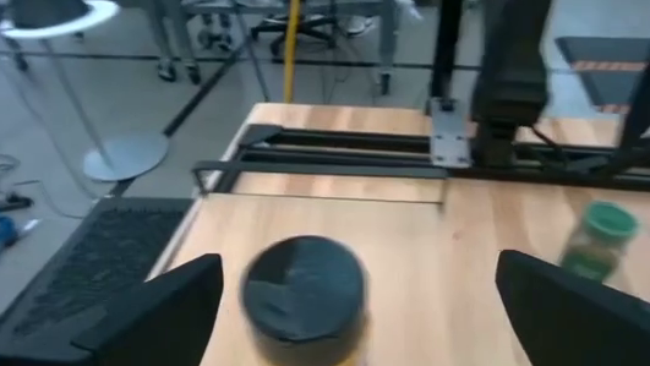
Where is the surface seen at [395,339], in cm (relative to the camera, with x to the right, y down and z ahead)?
(4.2, 9.4, 23.2)

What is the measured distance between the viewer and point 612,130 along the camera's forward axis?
0.635 metres

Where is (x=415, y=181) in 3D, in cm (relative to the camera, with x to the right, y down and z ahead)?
(13.0, -0.1, 56.8)

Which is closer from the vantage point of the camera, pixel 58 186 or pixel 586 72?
pixel 58 186

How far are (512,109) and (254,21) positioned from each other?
2.881 metres

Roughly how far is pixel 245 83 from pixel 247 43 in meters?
0.561

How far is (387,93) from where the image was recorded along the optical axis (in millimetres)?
2239

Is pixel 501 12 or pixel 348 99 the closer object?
pixel 501 12

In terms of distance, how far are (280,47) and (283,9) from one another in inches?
26.98

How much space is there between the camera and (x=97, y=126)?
2163mm

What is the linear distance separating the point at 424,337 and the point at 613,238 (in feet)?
0.744

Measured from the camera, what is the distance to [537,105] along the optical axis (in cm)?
46.7

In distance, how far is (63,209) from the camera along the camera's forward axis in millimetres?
1652

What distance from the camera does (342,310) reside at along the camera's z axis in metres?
0.127

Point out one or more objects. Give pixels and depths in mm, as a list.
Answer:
- black lid (301, 307): 128 mm

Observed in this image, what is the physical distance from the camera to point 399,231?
29.9 centimetres

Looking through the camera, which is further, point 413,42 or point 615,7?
point 615,7

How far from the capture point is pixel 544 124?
25.98 inches
